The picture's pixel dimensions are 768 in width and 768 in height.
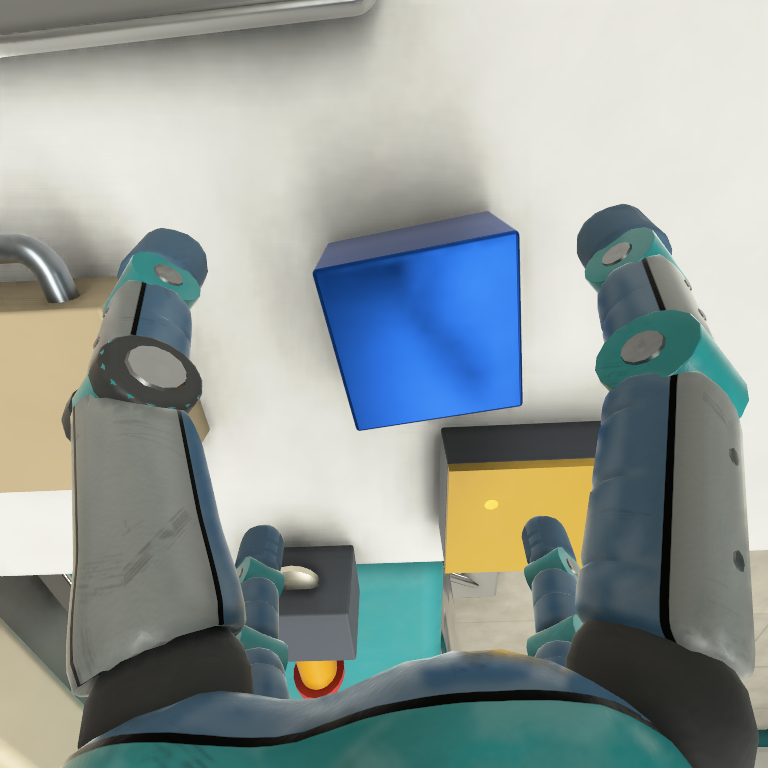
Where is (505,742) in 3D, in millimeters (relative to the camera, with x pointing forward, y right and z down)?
(26, 8, 23)

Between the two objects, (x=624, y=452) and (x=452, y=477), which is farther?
(x=452, y=477)

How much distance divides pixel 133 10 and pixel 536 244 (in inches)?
7.47

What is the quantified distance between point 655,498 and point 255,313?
20.6 centimetres

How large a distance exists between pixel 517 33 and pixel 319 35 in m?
0.077

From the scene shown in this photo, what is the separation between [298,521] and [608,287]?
10.95 inches

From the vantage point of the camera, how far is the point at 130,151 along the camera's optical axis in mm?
180

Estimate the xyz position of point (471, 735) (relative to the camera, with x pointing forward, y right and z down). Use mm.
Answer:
(26, 6, 23)

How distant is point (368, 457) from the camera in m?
0.271

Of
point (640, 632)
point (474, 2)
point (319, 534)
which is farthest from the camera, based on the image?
point (319, 534)

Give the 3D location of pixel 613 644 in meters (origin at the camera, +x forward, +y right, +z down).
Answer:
(0.041, 0.023, 0.026)

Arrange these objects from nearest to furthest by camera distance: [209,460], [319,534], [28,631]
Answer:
[209,460], [319,534], [28,631]

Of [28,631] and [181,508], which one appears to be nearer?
[181,508]

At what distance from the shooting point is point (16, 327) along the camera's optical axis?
0.555ft

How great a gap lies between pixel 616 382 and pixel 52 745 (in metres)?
0.620

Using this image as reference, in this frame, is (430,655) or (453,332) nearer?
(453,332)

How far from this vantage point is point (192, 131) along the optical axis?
17.6cm

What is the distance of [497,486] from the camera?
0.228 m

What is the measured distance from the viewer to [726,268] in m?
0.207

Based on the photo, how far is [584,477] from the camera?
0.738ft

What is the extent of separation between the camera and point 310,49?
0.531 feet

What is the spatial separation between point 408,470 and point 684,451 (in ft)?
0.774

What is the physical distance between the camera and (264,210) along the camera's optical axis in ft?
0.632
